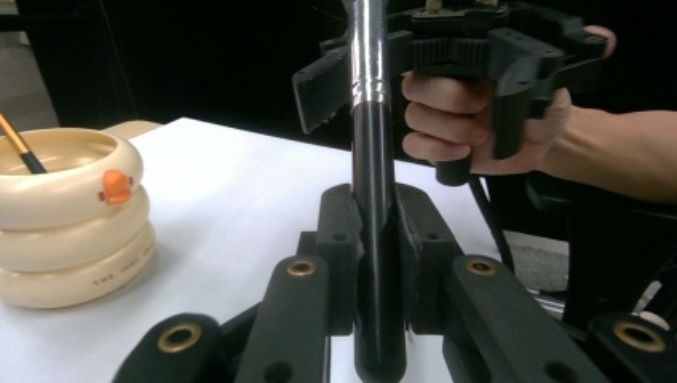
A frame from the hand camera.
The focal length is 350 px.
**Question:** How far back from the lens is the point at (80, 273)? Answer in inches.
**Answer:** 8.9 inches

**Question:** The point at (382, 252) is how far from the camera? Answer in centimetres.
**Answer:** 8.4 centimetres

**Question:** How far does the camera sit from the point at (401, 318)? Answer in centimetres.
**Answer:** 8.1 centimetres

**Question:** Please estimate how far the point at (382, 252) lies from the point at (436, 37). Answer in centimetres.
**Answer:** 16.0 centimetres

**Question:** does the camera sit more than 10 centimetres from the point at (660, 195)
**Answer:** Yep

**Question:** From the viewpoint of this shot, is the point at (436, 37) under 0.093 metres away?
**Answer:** Nope

